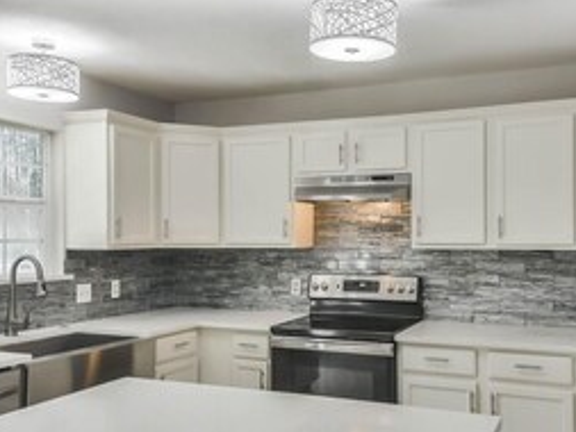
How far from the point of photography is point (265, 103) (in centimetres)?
497

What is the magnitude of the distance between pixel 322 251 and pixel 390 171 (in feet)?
2.80

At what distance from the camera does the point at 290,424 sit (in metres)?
1.85

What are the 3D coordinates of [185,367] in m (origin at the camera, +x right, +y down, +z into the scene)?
(-0.62, 0.93, 4.08)

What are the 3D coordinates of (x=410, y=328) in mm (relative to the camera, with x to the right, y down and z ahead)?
(729, 665, 3849)

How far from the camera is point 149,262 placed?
4.87 m

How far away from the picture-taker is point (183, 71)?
168 inches

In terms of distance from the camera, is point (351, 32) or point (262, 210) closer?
point (351, 32)

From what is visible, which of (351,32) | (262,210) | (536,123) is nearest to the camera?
(351,32)

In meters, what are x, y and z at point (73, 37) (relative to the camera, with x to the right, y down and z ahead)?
(-1.10, -0.92, 3.56)

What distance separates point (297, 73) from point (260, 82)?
36cm

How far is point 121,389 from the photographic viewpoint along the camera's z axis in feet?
7.54

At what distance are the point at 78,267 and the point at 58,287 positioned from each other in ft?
0.70

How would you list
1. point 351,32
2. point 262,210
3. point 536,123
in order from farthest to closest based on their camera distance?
point 262,210
point 536,123
point 351,32

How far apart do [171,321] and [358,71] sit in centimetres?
197

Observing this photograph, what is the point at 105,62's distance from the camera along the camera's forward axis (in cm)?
406

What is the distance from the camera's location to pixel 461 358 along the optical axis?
3448mm

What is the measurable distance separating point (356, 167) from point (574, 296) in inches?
59.4

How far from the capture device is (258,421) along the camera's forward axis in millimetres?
1884

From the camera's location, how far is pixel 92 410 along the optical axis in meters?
2.03

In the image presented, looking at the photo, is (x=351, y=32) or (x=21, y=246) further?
(x=21, y=246)

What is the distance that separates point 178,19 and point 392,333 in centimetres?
204

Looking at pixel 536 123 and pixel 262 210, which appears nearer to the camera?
pixel 536 123
